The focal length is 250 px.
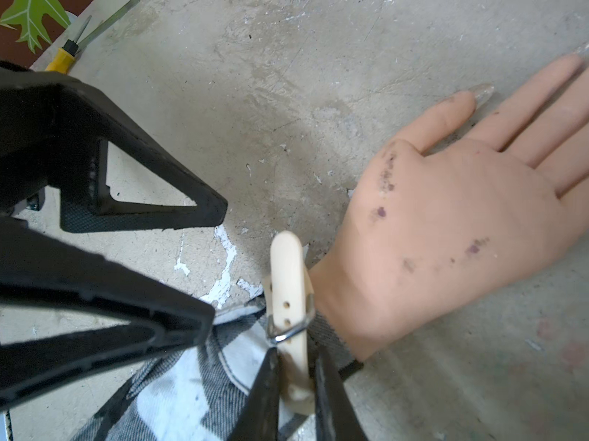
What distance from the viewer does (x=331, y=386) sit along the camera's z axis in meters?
0.074

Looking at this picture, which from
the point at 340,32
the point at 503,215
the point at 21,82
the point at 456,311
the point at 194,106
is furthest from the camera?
the point at 194,106

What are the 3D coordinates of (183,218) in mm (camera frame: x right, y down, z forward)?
(-59, -1, 132)

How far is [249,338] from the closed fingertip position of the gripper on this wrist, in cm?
2.2

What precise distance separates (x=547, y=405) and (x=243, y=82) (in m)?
0.281

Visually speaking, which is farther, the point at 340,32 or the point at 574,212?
the point at 340,32

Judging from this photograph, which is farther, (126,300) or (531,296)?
(531,296)

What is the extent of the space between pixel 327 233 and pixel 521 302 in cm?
10.5

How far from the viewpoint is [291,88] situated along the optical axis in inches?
8.31

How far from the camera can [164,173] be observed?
0.118 m

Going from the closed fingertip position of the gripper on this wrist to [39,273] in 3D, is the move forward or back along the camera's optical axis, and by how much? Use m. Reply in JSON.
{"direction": "back", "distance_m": 0.046}

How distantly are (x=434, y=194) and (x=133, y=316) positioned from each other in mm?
123

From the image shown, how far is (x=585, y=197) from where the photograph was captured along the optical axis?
0.335 feet

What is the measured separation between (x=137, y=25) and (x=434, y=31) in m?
0.359

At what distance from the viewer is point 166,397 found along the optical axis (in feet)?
0.343

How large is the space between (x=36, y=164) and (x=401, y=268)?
16.1 centimetres

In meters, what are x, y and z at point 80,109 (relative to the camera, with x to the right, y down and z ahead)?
(-0.089, -0.043, 0.103)

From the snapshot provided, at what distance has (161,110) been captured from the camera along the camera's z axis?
25.7 centimetres

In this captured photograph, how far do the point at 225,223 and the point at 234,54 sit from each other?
6.53 inches

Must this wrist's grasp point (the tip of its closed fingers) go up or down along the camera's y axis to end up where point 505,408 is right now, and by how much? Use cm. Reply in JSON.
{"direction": "down", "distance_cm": 3.1}

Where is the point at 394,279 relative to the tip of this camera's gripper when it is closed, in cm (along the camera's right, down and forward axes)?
(4.2, -2.7, 1.0)

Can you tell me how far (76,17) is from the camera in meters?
0.420

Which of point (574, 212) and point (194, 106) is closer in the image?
point (574, 212)

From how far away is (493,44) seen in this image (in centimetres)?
16.7

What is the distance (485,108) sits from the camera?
157 millimetres

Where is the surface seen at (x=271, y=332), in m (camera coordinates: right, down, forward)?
(-0.008, 0.036, 0.086)

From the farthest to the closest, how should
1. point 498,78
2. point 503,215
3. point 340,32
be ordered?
point 340,32 > point 498,78 > point 503,215
